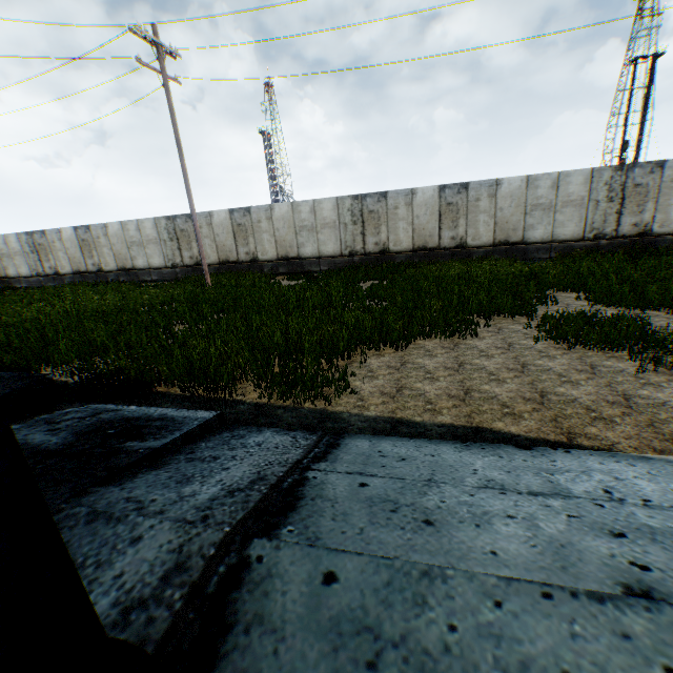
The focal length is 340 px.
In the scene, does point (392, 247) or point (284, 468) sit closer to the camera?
point (284, 468)

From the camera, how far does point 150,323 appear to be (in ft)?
32.3

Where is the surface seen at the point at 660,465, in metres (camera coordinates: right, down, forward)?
(3.13, 1.24, 3.25)

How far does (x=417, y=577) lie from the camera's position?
6.11 feet

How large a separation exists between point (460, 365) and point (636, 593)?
14.3ft

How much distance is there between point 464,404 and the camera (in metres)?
4.74

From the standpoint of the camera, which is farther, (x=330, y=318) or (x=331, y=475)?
(x=330, y=318)

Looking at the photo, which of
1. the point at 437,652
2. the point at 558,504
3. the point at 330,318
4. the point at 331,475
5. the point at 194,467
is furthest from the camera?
the point at 330,318

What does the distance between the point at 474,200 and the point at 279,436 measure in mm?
15245

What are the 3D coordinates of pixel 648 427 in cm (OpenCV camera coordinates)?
(364, 106, 393)

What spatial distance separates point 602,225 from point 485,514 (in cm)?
1717

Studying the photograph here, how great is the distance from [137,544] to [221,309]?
9.67 metres

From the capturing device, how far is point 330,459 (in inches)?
137

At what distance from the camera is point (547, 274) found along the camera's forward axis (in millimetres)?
11570

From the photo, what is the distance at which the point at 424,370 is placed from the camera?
5.88 metres

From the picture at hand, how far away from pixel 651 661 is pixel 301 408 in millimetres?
4056

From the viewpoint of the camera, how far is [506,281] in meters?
10.7

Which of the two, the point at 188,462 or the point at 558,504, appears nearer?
the point at 558,504

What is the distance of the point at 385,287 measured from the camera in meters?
12.0

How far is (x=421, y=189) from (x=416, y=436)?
14554 millimetres

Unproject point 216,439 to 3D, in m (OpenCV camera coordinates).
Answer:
(-1.49, 1.27, 4.16)

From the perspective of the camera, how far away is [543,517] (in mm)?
2379

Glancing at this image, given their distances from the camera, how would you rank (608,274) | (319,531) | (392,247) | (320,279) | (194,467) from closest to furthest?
(319,531), (194,467), (608,274), (320,279), (392,247)
